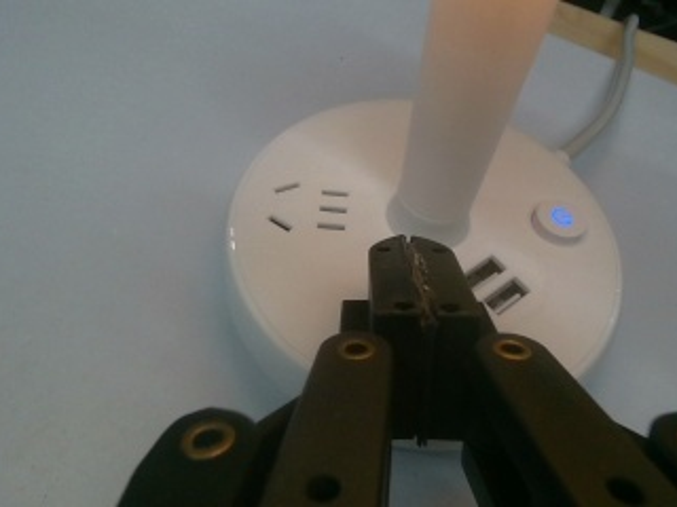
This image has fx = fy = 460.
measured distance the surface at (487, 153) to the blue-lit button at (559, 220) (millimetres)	44
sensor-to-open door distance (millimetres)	Not in frame.
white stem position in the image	(468, 104)
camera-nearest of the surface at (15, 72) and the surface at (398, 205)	surface at (398, 205)
